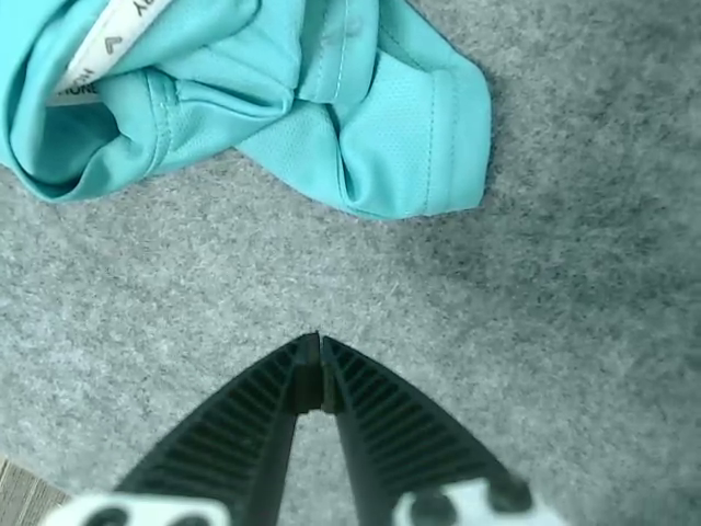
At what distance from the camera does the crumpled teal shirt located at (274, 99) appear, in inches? about 5.7 inches
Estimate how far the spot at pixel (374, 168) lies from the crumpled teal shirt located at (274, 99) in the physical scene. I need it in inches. about 1.4 inches
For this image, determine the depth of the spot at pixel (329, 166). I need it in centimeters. about 15.7 centimeters
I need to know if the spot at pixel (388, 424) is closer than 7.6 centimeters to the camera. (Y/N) N
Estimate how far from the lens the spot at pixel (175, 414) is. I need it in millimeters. about 199 millimeters
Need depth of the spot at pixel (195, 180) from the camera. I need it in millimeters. about 182 millimeters
